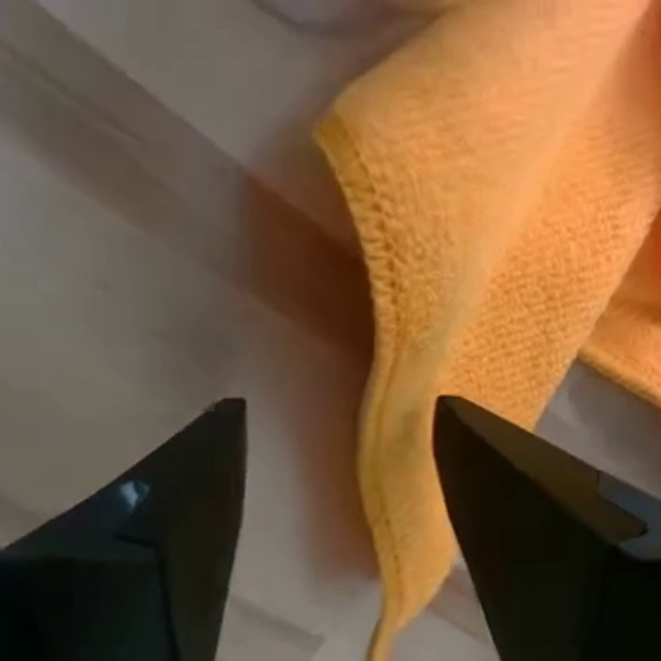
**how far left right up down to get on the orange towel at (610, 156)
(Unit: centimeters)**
5.0 cm right and 4.6 cm up

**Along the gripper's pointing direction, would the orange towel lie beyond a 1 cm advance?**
yep

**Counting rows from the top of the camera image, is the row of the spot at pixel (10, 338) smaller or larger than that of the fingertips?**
smaller

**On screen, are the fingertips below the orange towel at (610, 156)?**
yep

